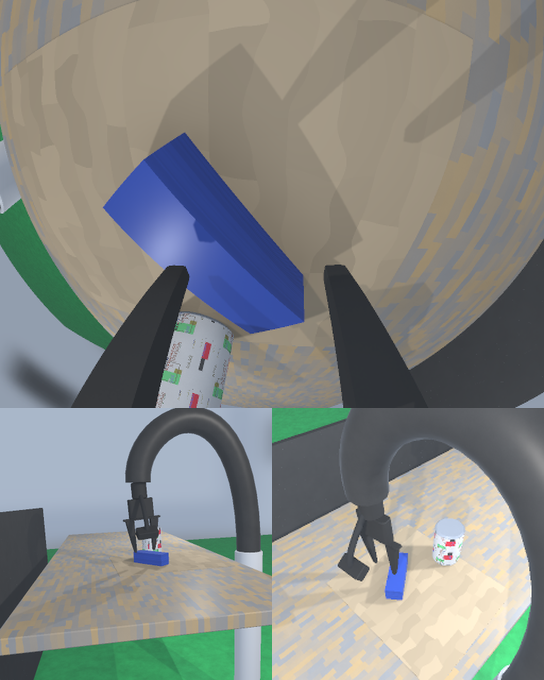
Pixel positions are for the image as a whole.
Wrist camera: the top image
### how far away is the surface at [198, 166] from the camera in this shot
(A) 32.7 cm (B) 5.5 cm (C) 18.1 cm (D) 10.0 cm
D

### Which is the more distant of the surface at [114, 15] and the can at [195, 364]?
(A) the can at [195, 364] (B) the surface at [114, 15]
A

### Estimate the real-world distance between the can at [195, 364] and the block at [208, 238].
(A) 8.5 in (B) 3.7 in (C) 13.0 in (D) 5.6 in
D

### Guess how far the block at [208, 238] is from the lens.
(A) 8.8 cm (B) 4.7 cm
A

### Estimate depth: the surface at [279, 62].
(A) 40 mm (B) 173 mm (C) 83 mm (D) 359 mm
C

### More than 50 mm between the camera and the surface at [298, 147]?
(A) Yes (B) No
A

